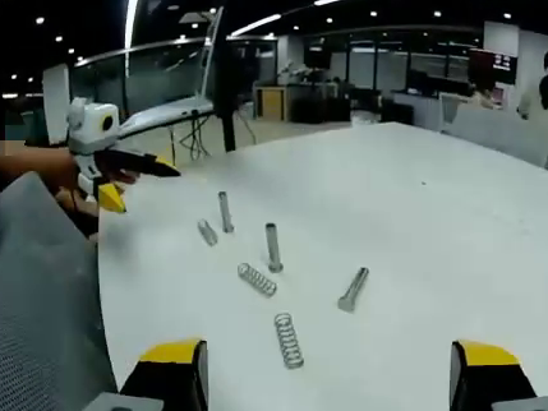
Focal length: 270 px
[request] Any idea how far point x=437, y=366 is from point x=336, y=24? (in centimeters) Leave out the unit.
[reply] 622.2
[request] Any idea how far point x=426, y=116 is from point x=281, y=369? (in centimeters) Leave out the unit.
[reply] 494.2
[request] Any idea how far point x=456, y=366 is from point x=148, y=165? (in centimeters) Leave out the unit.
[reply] 41.0
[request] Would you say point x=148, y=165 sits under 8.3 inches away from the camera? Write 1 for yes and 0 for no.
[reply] 0
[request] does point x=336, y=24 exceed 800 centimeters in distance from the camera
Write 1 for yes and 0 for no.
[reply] 0
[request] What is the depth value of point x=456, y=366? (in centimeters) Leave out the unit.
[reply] 5.7
